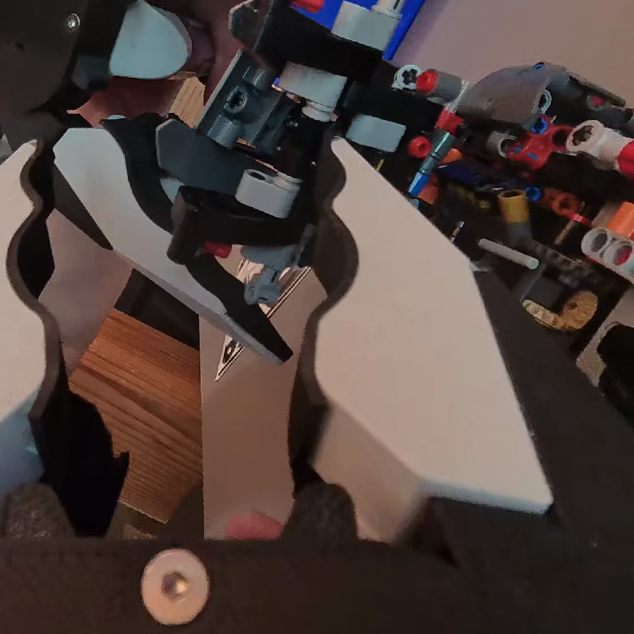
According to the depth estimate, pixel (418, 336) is 3 inches from the camera.
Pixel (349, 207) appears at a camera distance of 4 inches.
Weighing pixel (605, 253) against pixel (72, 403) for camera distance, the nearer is pixel (605, 253).
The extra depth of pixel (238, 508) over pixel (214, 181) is 8 inches.
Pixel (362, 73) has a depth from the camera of 6 inches.
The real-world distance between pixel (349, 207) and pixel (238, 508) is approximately 11 inches.
